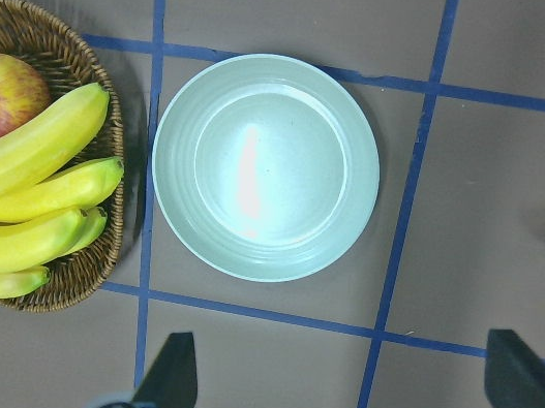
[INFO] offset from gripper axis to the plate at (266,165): Left by 5.2 centimeters, then up by 3.3 centimeters.
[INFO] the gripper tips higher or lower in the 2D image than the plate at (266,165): Lower.
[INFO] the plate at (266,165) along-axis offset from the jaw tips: 28.5 centimeters.
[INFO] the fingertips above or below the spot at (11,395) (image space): Above.
